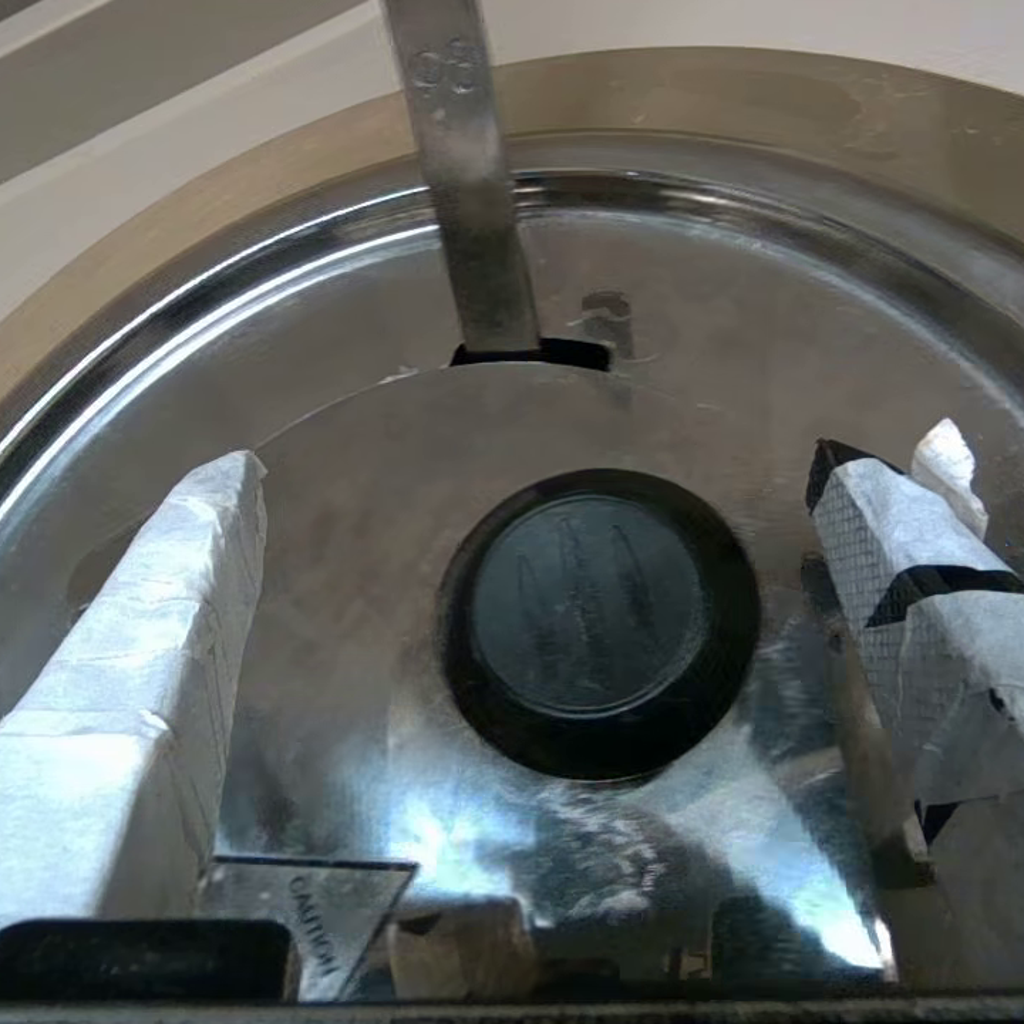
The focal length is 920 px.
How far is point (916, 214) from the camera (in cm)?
15.4
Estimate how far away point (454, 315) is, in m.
0.183
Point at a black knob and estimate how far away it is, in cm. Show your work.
Location: (600, 617)
Opposite edges: (600, 470), (600, 781)
Span in pixels = 781 - 470 = 311 px
Actual span ≈ 4.3 cm
Depth = focal length · actual span / span in pixels = 920 · 4.3 / 311 = 12.7 cm
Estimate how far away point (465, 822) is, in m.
0.131
